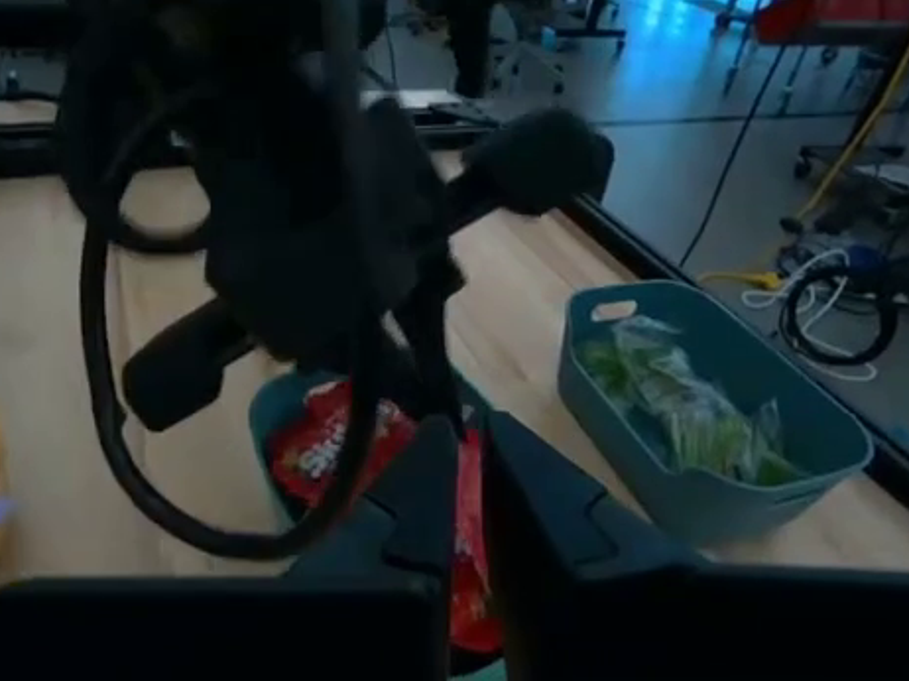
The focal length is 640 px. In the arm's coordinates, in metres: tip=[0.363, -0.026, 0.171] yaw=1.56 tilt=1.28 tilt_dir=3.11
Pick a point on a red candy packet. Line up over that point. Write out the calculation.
Red candy packet: at (307, 443)
Going straight down, the gripper lands: below the picture
Offset right in the picture ≈ -0.038 m
Offset up in the picture ≈ 0.123 m
Picture right, in the arm's axes = (cos(yaw), sin(yaw)) = (cos(1.56), sin(1.56)) = (0.011, 1.000)
Picture up, in the arm's axes = (-sin(yaw), cos(yaw)) = (-1.000, 0.011)
Move = offset right · picture right + offset up · picture up = -0.038 · (0.011, 1.000) + 0.123 · (-1.000, 0.011) = (-0.123, -0.037) m
Goal = tip + move = (0.363, -0.026) + (-0.123, -0.037) = (0.240, -0.063) m
Length of the move = √((-0.123)² + (-0.037)²) = 0.128 m
Lined up before the move (within 0.02 m)? 0.128 ≥ 0.02, so no
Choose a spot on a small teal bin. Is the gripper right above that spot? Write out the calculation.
Small teal bin: at (713, 510)
Going straight down, the gripper lands: below the picture
Offset right in the picture ≈ 0.149 m
Offset up in the picture ≈ 0.107 m
Picture right, in the arm's axes = (cos(yaw), sin(yaw)) = (cos(1.56), sin(1.56)) = (0.011, 1.000)
Picture up, in the arm's axes = (-sin(yaw), cos(yaw)) = (-1.000, 0.011)
Move = offset right · picture right + offset up · picture up = 0.149 · (0.011, 1.000) + 0.107 · (-1.000, 0.011) = (-0.105, 0.150) m
Goal = tip + move = (0.363, -0.026) + (-0.105, 0.150) = (0.258, 0.124) m
Length of the move = √((-0.105)² + 0.150²) = 0.183 m
Lined up (within 0.02 m)? 0.183 ≥ 0.02, so no
